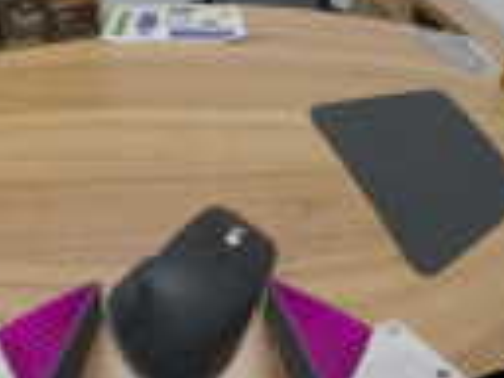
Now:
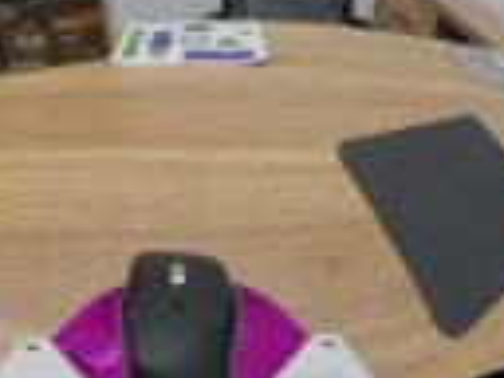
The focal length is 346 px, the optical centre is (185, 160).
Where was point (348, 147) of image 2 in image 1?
[319, 110]
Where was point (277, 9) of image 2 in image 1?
out of view
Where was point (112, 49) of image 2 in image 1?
[103, 27]
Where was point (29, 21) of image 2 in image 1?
[26, 1]
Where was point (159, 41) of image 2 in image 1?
[146, 21]
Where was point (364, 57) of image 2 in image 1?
[337, 37]
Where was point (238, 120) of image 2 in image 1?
[219, 87]
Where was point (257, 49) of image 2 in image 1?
[237, 28]
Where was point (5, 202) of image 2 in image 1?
[7, 158]
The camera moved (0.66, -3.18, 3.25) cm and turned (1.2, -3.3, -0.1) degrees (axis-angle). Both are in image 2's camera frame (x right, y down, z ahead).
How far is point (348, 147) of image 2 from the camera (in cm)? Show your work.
Match in image 1: (319, 110)
Lens distortion: too large to triangulate
Depth by eye: about 29.5 cm
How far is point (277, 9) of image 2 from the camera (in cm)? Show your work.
Match in image 1: out of view, so can't triangulate
Depth by eye: about 79.7 cm
